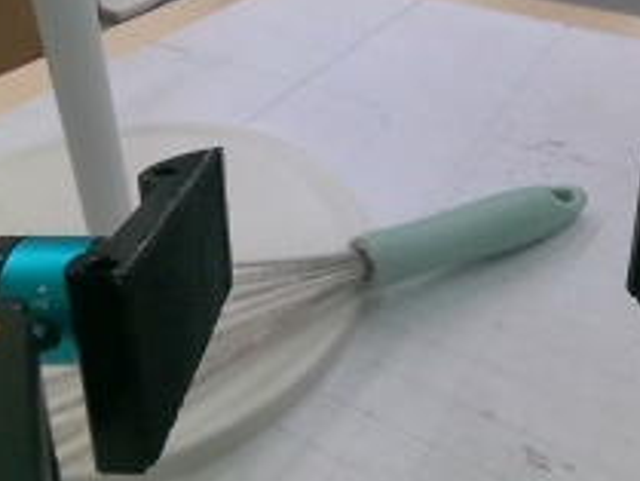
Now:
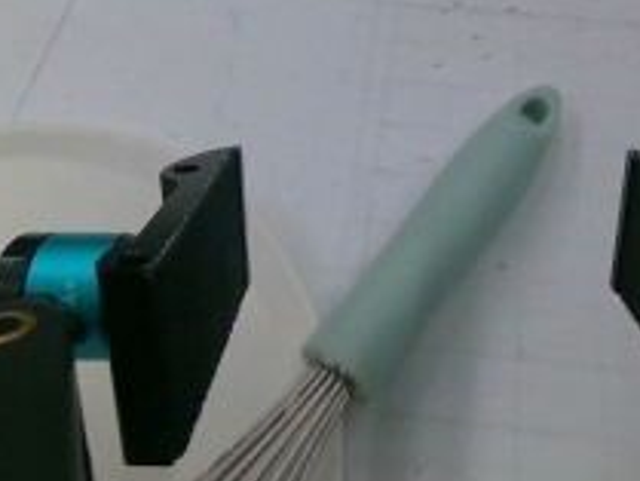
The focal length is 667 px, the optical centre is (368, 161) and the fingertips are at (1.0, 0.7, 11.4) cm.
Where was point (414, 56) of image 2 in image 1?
[495, 164]
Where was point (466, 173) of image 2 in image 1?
[498, 210]
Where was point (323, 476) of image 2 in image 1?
[323, 327]
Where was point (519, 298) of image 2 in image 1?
[510, 298]
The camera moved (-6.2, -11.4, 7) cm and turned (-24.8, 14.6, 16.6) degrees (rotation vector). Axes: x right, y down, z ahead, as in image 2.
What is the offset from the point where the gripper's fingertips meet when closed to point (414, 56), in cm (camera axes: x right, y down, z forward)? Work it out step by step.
Match in image 1: (495, 164)
Lens distortion: small
Corrected for the turn = (495, 164) rotated by (24.8, -14.6, -16.6) degrees = (277, -154)
Disparity in y = -154 - 56 = -210 px
Pixels from centre = -154 - 161 = -315 px
Depth = (focal length * move down - pixels from centre * move ahead) / disparity = (667 * (-11.4) - (-315) * 7) / (-210) = (-7603.8 - (-2205)) / (-210) = -5398.8 / (-210) = 25.7 cm
Right of the camera = (x - centre x) * depth / focal length = (414 - 368) * 25.7 / 667 = 1.8 cm
Down from the camera = (y - centre y) * depth / focal length = (56 - 161) * 25.7 / 667 = -4.0 cm
Offset = (right, down, depth) - fingertips = (1.8, -4.0, 25.7) - (1.0, 0.7, 11.4) = (0.8, -4.7, 14.3) cm
If I closed now, would that point be between the fingertips? no
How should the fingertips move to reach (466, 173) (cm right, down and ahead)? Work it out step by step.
Match in image 1: (498, 210)
Lens distortion: small
Corrected for the turn = (498, 210) rotated by (24.8, -14.6, -16.6) degrees = (294, -102)
Disparity in y = -102 - 173 = -275 px
Pixels from centre = -102 - 161 = -263 px
Depth = (focal length * move down - pixels from centre * move ahead) / disparity = (667 * (-11.4) - (-263) * 7) / (-275) = (-7603.8 - (-1841)) / (-275) = -5762.8 / (-275) = 21.0 cm
Right of the camera = (x - centre x) * depth / focal length = (466 - 368) * 21.0 / 667 = 3.1 cm
Down from the camera = (y - centre y) * depth / focal length = (173 - 161) * 21.0 / 667 = 0.4 cm
Offset = (right, down, depth) - fingertips = (3.1, 0.4, 21.0) - (1.0, 0.7, 11.4) = (2.1, -0.3, 9.6) cm
If I closed now, would that point be between the fingertips? no
